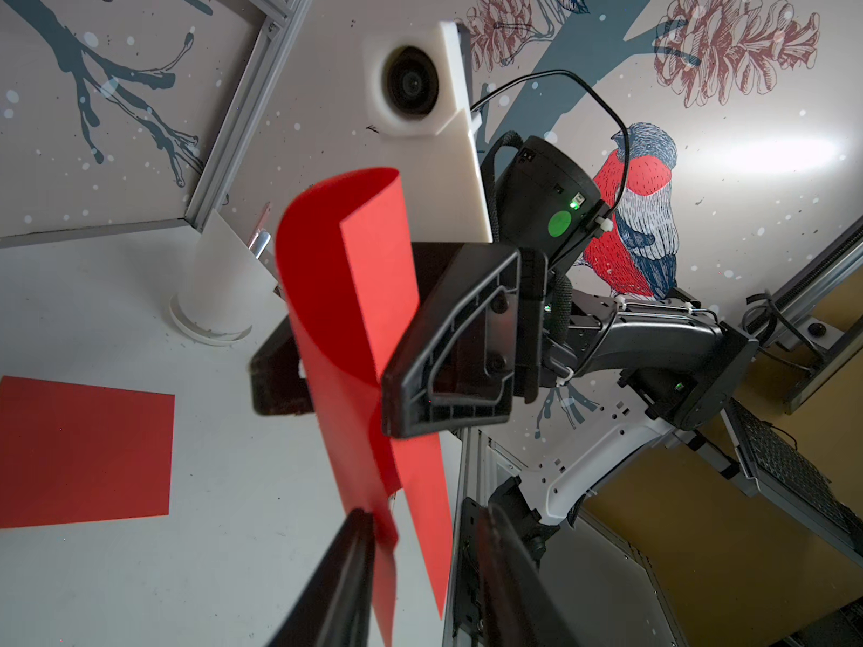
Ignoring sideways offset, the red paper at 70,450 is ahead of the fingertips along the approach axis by 193 millimeters.
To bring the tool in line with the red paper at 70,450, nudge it left.
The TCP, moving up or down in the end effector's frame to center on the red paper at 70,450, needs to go 176 millimeters down.
